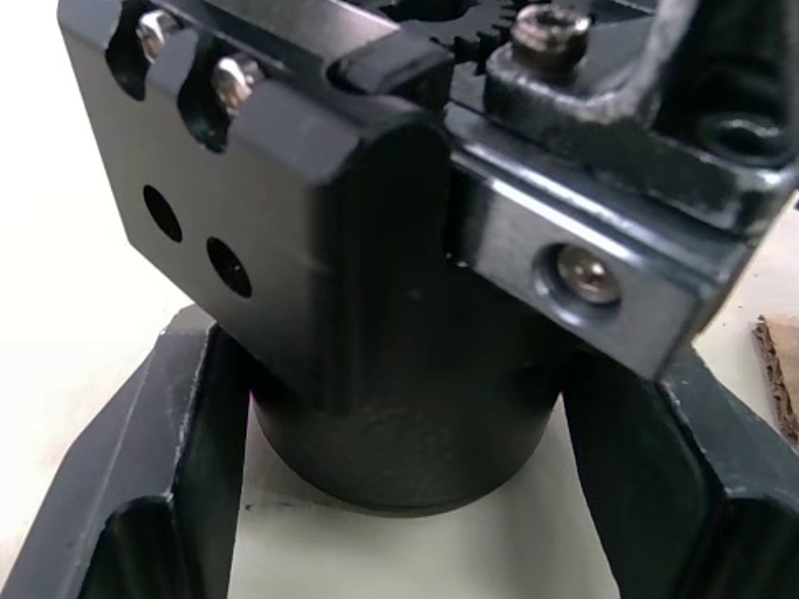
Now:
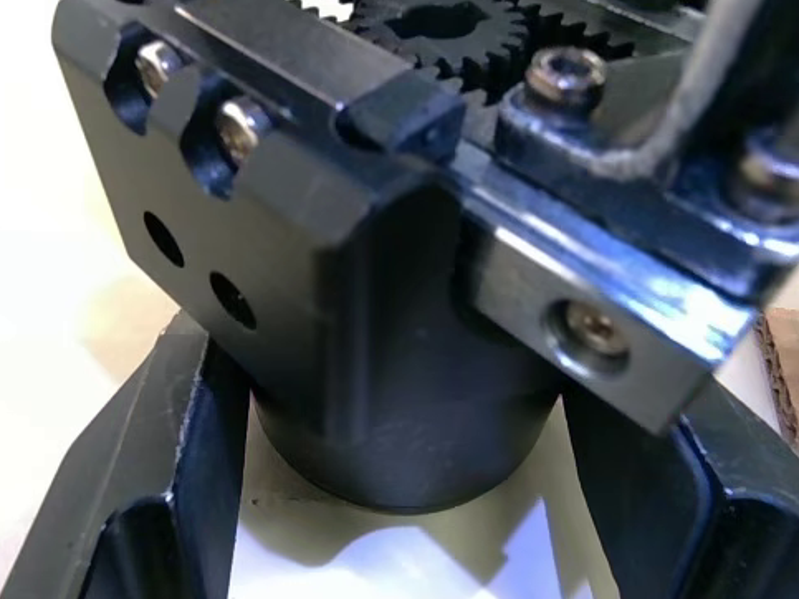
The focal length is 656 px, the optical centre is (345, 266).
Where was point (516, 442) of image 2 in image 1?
on the gripper
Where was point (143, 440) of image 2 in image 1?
on the gripper
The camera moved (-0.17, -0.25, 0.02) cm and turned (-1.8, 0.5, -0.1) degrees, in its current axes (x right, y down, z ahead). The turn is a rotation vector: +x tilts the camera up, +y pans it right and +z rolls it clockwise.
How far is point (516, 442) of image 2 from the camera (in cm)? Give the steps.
In image 1: it moves with the camera, so can't triangulate
Depth by eye ≈ 8.1 cm
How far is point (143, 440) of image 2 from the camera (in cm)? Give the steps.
In image 1: it moves with the camera, so can't triangulate
Depth by eye ≈ 6.3 cm
